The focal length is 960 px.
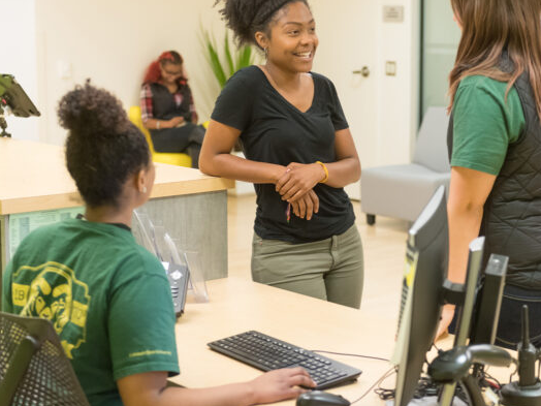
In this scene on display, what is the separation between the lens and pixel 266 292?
9.02ft

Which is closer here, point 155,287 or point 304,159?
point 155,287

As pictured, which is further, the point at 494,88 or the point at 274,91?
the point at 274,91

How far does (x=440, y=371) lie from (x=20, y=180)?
5.87ft

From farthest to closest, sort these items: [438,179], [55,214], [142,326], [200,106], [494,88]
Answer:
[200,106]
[438,179]
[55,214]
[494,88]
[142,326]

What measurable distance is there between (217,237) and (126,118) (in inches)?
47.8

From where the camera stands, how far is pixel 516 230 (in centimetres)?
211

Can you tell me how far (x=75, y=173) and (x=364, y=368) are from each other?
78 centimetres

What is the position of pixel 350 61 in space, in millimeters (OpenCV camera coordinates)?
(685, -1211, 8218)

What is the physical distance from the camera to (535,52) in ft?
6.85

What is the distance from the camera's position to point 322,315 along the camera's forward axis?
8.29ft

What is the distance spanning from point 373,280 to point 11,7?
149 inches

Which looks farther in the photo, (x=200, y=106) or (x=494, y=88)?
(x=200, y=106)

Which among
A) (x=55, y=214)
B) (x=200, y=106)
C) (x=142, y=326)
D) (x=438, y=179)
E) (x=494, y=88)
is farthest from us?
(x=200, y=106)

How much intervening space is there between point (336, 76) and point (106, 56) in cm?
197

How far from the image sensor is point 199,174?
3000mm

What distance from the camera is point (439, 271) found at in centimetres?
169

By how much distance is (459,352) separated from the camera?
1575 mm

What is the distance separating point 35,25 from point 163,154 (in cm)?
139

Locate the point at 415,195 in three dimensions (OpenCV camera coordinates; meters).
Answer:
(1.03, -0.05, 6.81)

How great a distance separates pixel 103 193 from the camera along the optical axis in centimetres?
181

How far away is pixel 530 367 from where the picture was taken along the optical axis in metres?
1.89

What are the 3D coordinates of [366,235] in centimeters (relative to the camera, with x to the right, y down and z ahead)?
(69, 23, 699)
